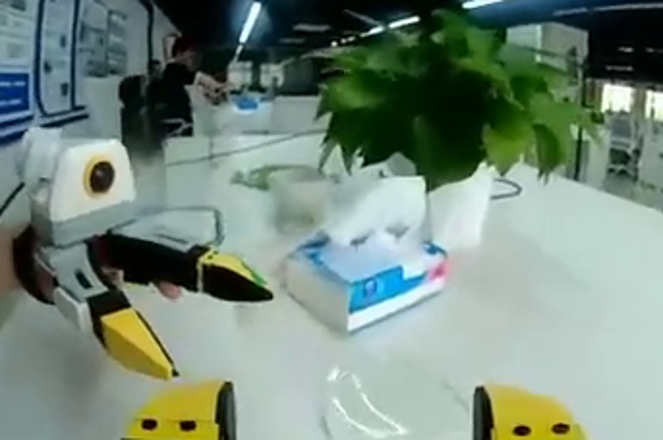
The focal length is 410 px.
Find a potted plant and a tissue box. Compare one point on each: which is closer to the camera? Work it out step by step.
Potted plant: pixel (451, 99), depth ≈ 44.8 cm
Tissue box: pixel (352, 284), depth ≈ 34.2 cm
Compare the depths: 34.2 < 44.8
Answer: tissue box
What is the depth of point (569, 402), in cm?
25.6
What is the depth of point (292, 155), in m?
1.299
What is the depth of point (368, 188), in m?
0.398
